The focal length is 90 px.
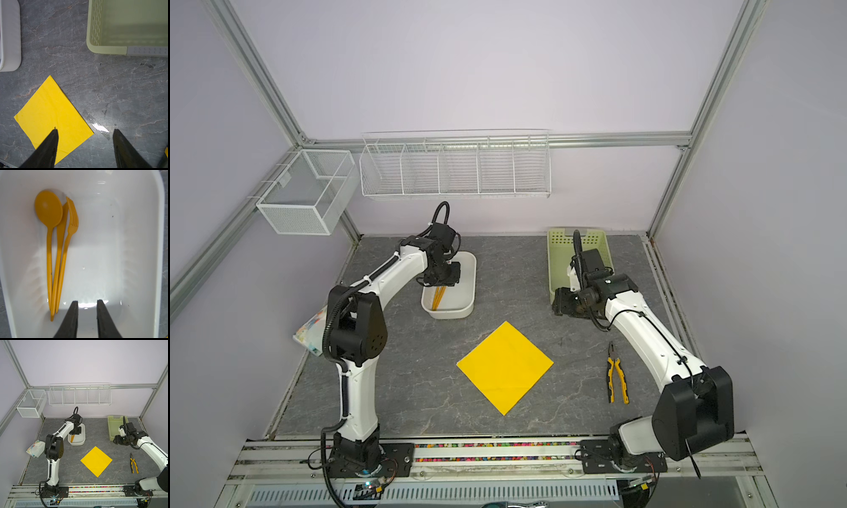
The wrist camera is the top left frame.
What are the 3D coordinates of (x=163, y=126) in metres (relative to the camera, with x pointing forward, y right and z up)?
(0.203, 0.171, -0.084)

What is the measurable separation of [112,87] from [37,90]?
230 millimetres

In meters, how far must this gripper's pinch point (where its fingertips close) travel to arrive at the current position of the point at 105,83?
0.16

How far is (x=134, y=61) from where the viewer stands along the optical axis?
8.26 inches

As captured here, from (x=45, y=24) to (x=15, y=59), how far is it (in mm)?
134

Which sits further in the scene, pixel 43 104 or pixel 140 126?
pixel 43 104

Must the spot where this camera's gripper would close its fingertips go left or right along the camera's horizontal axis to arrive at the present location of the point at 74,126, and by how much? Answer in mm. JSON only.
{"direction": "left", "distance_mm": 27}

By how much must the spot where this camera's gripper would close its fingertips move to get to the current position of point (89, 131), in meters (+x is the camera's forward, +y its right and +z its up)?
(0.162, 0.014, -0.072)

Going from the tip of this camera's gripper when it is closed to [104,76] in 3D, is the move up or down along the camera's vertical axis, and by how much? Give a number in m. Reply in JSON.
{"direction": "up", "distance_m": 0.065}

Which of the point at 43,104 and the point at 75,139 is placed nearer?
the point at 75,139

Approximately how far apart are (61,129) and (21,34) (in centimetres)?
31.1

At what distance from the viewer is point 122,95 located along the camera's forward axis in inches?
8.80

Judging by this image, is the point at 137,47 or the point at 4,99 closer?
the point at 137,47

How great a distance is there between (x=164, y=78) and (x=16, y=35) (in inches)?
16.04

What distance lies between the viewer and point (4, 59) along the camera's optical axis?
0.25 metres

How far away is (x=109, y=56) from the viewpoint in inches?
8.90

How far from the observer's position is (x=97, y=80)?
0.789 ft

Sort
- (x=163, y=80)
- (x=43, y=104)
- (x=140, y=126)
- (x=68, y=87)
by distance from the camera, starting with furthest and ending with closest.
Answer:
(x=43, y=104) → (x=68, y=87) → (x=140, y=126) → (x=163, y=80)

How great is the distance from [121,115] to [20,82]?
33.1 cm

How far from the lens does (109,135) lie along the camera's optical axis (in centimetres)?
24.2

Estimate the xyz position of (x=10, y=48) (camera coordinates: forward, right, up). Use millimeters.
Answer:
(269, -209, 95)

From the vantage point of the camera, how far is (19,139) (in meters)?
0.35

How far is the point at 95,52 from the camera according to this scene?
15.3 cm

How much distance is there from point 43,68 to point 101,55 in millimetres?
178

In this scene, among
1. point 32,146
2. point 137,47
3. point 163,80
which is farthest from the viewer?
point 32,146

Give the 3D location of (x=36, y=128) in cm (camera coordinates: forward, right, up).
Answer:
(31.5, -15.6, -13.4)

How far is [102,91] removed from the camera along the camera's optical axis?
23.8 cm
